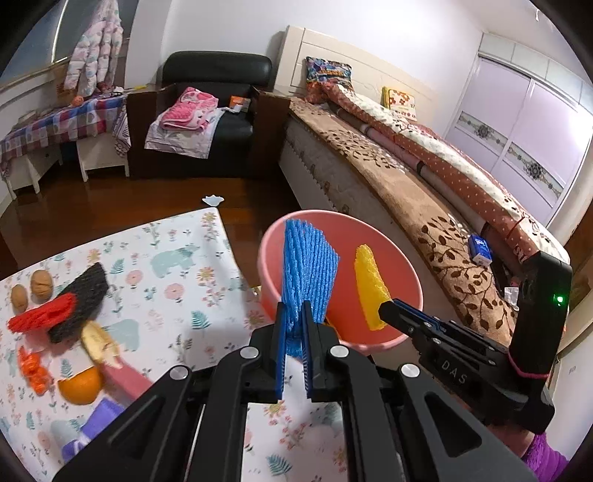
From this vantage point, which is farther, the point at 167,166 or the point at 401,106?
the point at 401,106

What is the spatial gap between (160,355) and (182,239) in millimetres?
156

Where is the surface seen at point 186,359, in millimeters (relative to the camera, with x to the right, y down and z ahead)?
(-104, 104, 185)

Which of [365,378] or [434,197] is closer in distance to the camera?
[365,378]

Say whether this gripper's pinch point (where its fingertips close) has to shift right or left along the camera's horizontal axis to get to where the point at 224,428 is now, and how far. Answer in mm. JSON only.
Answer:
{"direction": "left", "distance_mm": 17}

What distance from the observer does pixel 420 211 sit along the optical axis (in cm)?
51.4

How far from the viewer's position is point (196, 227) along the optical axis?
0.971 ft

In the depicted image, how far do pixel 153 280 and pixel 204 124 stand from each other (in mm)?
1060

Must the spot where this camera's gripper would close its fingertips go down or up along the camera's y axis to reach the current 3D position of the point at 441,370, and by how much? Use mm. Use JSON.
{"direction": "down", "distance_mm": 34}

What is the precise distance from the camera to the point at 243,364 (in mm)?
69

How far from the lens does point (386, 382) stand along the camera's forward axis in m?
0.064

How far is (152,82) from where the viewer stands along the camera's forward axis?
109.3cm

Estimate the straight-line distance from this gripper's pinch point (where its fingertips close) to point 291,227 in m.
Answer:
0.056

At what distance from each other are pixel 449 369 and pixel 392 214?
0.500 meters

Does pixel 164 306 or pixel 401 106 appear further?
pixel 401 106

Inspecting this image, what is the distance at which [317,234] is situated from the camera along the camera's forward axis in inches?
6.39

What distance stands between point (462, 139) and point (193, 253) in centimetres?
319.1

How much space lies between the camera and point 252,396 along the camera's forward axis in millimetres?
63

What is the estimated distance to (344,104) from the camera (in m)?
1.086

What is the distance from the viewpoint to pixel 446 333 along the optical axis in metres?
0.159

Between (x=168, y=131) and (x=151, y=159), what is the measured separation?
21.4 cm

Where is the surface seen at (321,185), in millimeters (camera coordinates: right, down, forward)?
(109, -266, 888)

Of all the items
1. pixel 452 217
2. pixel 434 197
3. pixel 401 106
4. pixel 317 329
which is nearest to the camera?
pixel 317 329

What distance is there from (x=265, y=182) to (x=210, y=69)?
0.950 m

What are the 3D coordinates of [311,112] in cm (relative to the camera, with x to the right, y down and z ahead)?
(9.2, -77.3, 109.9)

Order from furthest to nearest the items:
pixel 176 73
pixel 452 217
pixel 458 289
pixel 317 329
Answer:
pixel 176 73, pixel 452 217, pixel 458 289, pixel 317 329

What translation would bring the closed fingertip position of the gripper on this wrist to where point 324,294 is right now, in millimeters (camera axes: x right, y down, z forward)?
(19, -7, 15)
